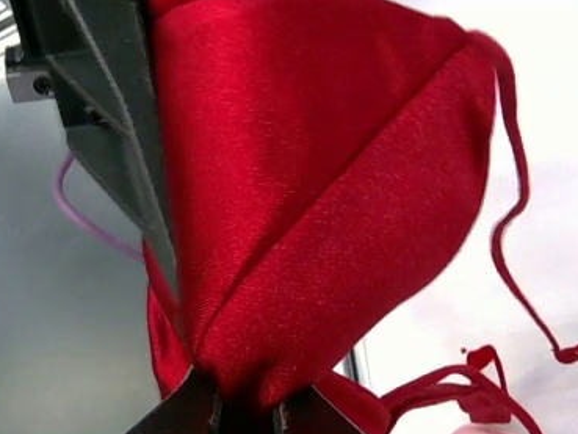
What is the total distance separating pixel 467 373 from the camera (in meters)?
0.390

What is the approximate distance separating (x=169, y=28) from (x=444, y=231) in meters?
0.065

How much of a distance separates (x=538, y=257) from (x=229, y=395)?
352 mm

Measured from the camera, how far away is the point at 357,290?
0.103m

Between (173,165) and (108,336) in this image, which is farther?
(108,336)

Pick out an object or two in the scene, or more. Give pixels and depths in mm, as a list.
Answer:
- bra cup (306, 165): 104 mm

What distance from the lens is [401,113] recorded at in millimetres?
107

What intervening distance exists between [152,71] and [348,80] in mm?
41

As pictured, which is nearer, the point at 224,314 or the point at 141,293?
the point at 224,314

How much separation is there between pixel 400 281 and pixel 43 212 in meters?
0.585

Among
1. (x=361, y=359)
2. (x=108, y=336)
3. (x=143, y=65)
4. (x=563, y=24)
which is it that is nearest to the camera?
(x=143, y=65)

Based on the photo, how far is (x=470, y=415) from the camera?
0.380 metres

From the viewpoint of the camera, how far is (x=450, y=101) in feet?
0.355

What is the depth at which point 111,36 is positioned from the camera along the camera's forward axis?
121mm

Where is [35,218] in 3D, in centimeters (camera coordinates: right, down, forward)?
(-26.3, 0.2, 62.5)

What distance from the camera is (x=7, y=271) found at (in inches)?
23.95

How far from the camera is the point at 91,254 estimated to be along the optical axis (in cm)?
57.1

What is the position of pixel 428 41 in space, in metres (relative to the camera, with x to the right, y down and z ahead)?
(0.024, -0.030, 0.109)
